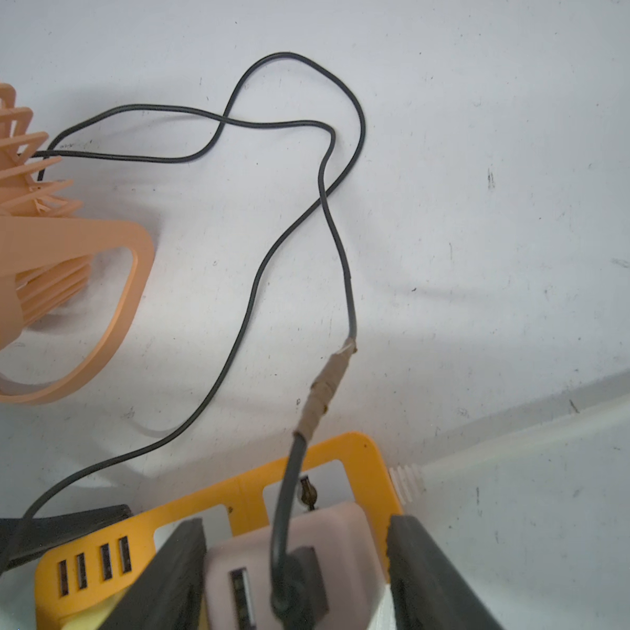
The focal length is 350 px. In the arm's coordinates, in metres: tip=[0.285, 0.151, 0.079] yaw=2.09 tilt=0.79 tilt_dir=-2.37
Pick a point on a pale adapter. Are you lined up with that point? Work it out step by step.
Pale adapter: at (340, 545)
Spot straight below the gripper: (287, 530)
Offset right in the picture ≈ 0.015 m
Offset up in the picture ≈ 0.000 m
Picture right, in the arm's axes = (cos(yaw), sin(yaw)) = (cos(2.09), sin(2.09)) = (-0.496, 0.868)
Picture up, in the arm's axes = (-sin(yaw), cos(yaw)) = (-0.868, -0.496)
Move = offset right × picture right + offset up × picture up = 0.015 × (-0.496, 0.868) + 0.000 × (-0.868, -0.496) = (-0.007, 0.013) m
Goal = tip + move = (0.285, 0.151) + (-0.007, 0.013) = (0.278, 0.164) m
Distance to move = √((-0.007)² + 0.013²) = 0.015 m
Lined up (within 0.02 m)? 0.015 < 0.02, so yes
